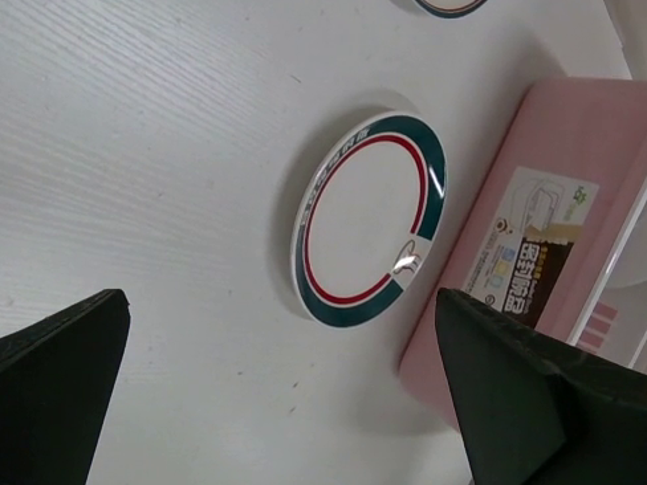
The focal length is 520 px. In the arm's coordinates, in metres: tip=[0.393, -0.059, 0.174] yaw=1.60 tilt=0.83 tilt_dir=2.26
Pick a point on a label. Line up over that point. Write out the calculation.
Label: at (542, 210)
Spot straight below the gripper: (77, 179)
Gap right in the picture ~ 0.381 m
Gap up in the picture ~ -0.091 m
Picture right, in the arm's axes = (cos(yaw), sin(yaw)) = (cos(1.60), sin(1.60)) = (-0.029, 1.000)
Picture up, in the arm's axes = (-sin(yaw), cos(yaw)) = (-1.000, -0.029)
Move = gap right * picture right + gap up * picture up = 0.381 * (-0.029, 1.000) + (-0.091) * (-1.000, -0.029) = (0.080, 0.384) m
New position = tip + move = (0.393, -0.059) + (0.080, 0.384) = (0.473, 0.325) m
Length of the move = sqrt(0.080**2 + 0.384**2) = 0.392 m
Lined up to begin with (within 0.02 m)? 0.392 >= 0.02, so no
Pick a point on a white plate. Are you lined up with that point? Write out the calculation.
White plate: at (369, 215)
Spot straight below the gripper: (77, 179)
Gap right in the picture ~ 0.224 m
Gap up in the picture ~ -0.078 m
Picture right, in the arm's axes = (cos(yaw), sin(yaw)) = (cos(1.60), sin(1.60)) = (-0.029, 1.000)
Picture up, in the arm's axes = (-sin(yaw), cos(yaw)) = (-1.000, -0.029)
Move = gap right * picture right + gap up * picture up = 0.224 * (-0.029, 1.000) + (-0.078) * (-1.000, -0.029) = (0.072, 0.226) m
New position = tip + move = (0.393, -0.059) + (0.072, 0.226) = (0.465, 0.167) m
Length of the move = sqrt(0.072**2 + 0.226**2) = 0.237 m
Lined up (within 0.02 m)? 0.237 >= 0.02, so no
